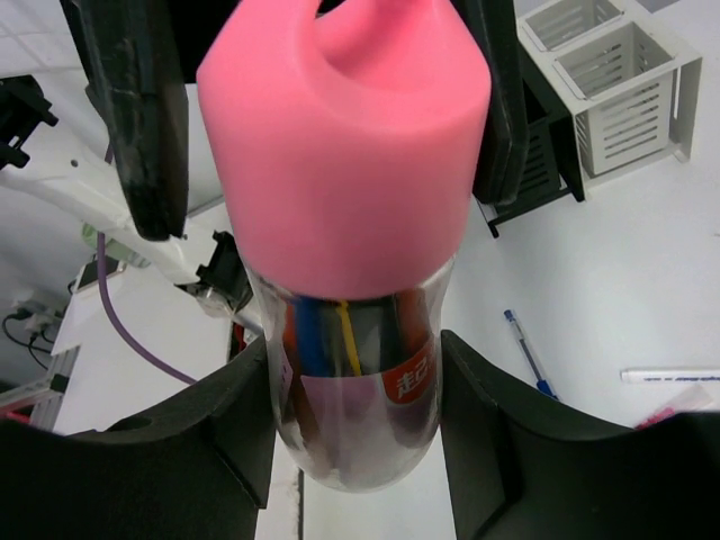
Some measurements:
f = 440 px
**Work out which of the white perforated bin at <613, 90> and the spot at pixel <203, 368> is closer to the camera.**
The white perforated bin at <613, 90>.

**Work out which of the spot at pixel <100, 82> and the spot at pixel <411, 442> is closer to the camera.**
The spot at pixel <100, 82>.

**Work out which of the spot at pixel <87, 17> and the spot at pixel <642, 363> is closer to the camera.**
The spot at pixel <87, 17>.

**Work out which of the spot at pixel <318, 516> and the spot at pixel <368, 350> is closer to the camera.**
The spot at pixel <368, 350>.

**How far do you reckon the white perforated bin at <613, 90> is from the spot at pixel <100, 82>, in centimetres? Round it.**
Around 44 cm.

